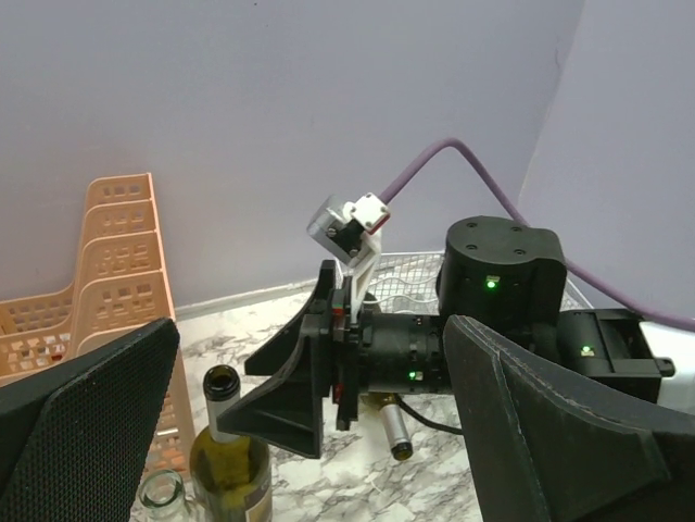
how much behind the point at (556, 399) is the point at (641, 322)
In centimeters, please. Answer in a sentence.
=> Along the optical axis, the point at (641, 322) lies beyond the point at (556, 399) by 23.3 cm.
Distance to the point at (414, 408) exceeds distance to the point at (397, 451) by how much (centimeters)? Answer in a sentence.
=> In this image, the point at (414, 408) is behind the point at (397, 451) by roughly 11.5 cm.
How far is the point at (209, 145) from me, looking through this camera (centimeters)? Answer in a sentence.
=> From the viewpoint of this photo, the point at (209, 145) is 70.5 cm away.
From where this photo was taken, how far away is the point at (154, 179) (centimeters)? Answer in a sentence.
=> The distance between the camera and the point at (154, 179) comes out to 69.8 cm.
If I'm looking through this camera, how far away is the point at (459, 135) (centimeters)? Answer in a sentence.
=> Looking through the camera, the point at (459, 135) is about 91.9 cm away.
How far does the point at (154, 179) sit from the point at (397, 451) (centimeters)? Answer in a sentence.
=> Measured point to point, the point at (397, 451) and the point at (154, 179) are 51.7 cm apart.
dist the point at (459, 135) to the point at (209, 145) (centimeters)? Answer in a sentence.
=> The distance separating the point at (459, 135) and the point at (209, 145) is roughly 48.2 cm.
